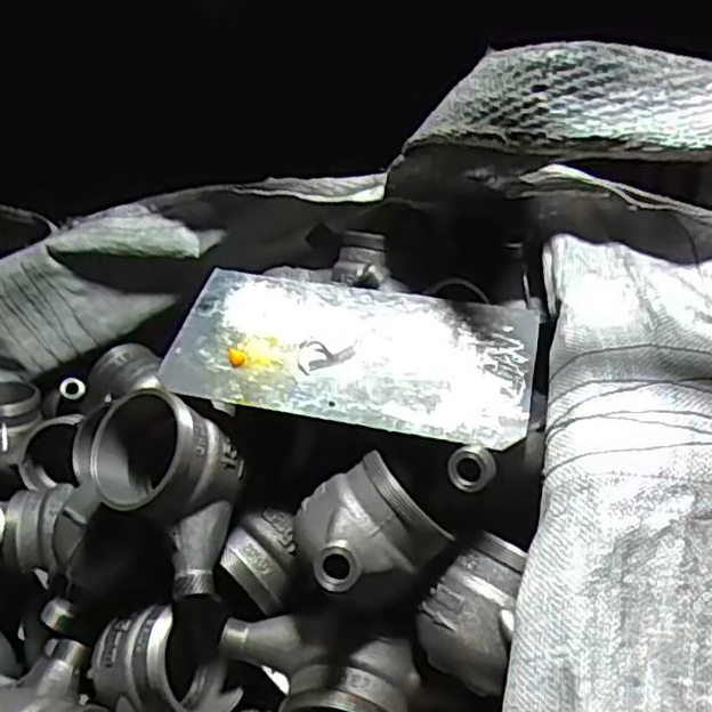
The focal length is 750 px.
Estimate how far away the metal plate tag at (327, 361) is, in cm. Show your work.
Endpoints: (172, 342), (532, 389)
Real size ≈ 24.1 cm
Size in the image = √((532 - 172)² + (389 - 342)²) = 363 px
Depth = focal length · real size / size in the image = 750 · 24.1 / 363 = 49.8 cm
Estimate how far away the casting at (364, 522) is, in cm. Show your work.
Endpoints: (317, 487), (411, 590)
Real size ≈ 8.5 cm
Size in the image = √((411 - 317)² + (590 - 487)²) = 139 px
Depth = focal length · real size / size in the image = 750 · 8.5 / 139 = 45.9 cm
